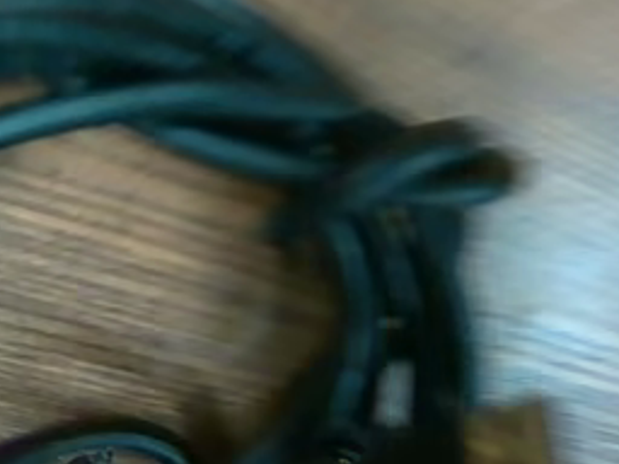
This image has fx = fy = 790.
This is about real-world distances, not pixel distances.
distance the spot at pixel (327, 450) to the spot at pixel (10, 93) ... 8 cm.
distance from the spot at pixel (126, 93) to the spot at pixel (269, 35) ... 3 cm.
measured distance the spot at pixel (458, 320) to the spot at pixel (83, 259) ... 7 cm.
